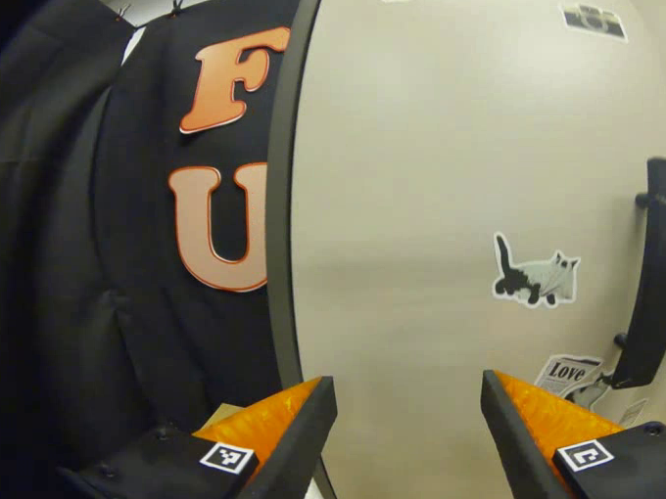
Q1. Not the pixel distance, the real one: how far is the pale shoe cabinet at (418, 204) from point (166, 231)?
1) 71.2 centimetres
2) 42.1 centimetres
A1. 1)

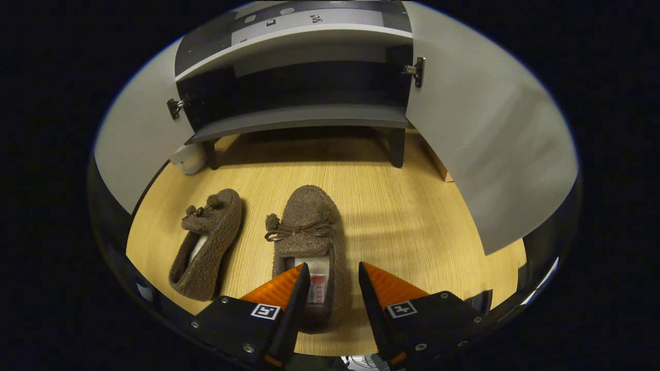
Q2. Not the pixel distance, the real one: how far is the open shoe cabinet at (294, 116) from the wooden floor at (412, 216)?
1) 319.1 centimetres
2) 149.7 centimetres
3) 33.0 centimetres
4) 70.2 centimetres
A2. 3)

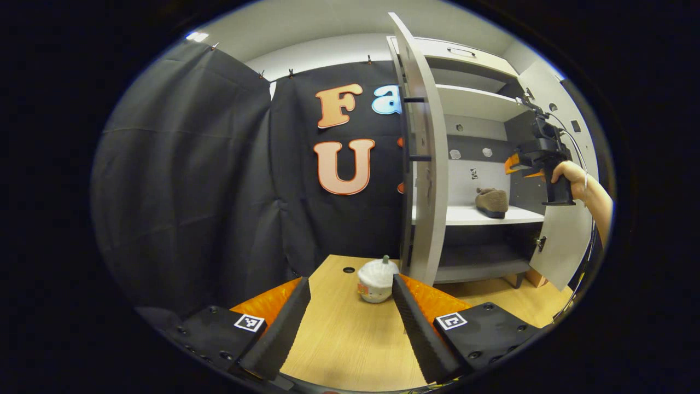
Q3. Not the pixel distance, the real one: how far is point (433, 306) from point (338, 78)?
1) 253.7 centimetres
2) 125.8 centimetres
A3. 2)

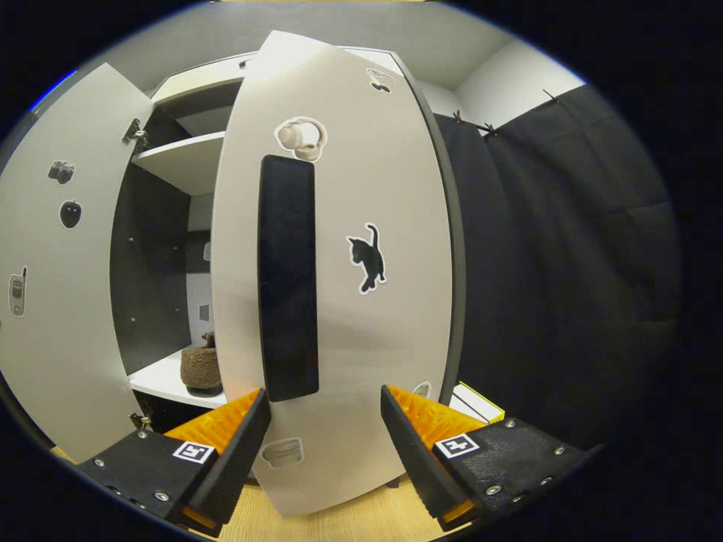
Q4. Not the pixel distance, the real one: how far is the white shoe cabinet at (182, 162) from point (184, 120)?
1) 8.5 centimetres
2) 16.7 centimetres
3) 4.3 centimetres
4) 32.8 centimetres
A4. 2)

